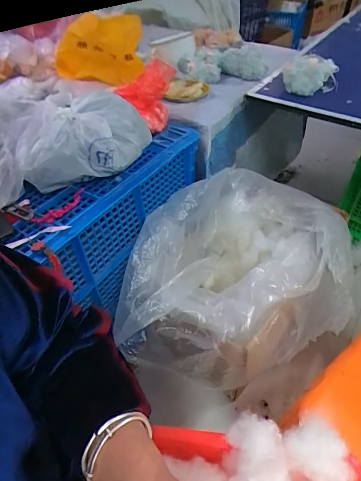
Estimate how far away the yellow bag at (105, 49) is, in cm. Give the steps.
Edges: (55, 64), (144, 64)
Actual size ≈ 21.0 cm
Apparent size = 144 - 55 = 89 px
Focal length ≈ 340 px
Distance from the camera = focal length · actual size / apparent size = 340 · 21.0 / 89 = 80.2 cm
